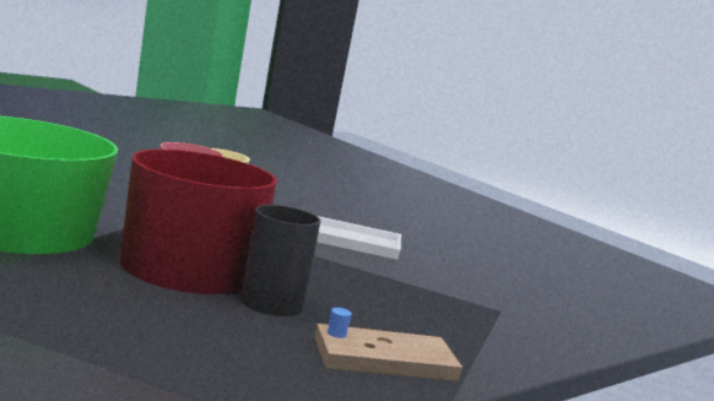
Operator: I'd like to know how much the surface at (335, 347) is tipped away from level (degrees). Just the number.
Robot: 1
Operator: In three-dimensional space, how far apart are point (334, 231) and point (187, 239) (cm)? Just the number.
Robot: 38
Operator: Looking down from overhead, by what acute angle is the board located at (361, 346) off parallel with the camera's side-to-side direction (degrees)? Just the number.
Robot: 12
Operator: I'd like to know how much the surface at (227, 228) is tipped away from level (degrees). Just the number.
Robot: 90
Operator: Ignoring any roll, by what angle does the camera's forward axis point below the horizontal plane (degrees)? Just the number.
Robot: 13
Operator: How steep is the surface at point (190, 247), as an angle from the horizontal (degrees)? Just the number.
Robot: 90
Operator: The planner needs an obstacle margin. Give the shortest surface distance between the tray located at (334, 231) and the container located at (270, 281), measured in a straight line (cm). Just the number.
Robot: 24
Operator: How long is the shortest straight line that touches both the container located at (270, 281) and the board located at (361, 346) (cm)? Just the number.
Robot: 5
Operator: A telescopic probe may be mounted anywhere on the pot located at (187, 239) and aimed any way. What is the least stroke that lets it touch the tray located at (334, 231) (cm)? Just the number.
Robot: 16
